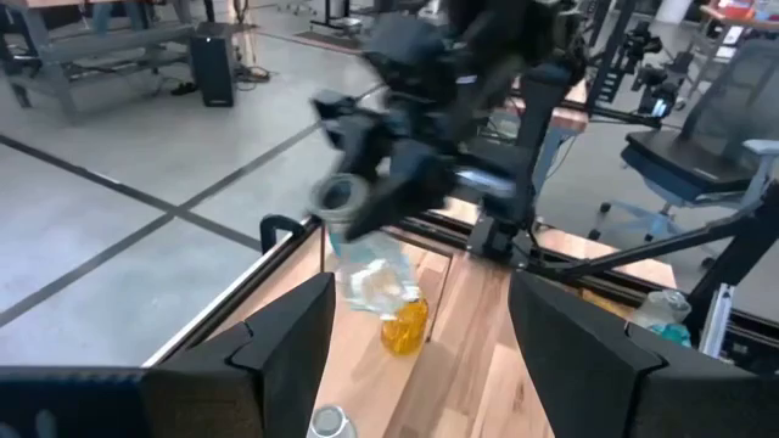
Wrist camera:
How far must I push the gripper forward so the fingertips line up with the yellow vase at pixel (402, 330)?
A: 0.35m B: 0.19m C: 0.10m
A
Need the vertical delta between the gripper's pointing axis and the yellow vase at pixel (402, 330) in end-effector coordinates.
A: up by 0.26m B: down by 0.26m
B
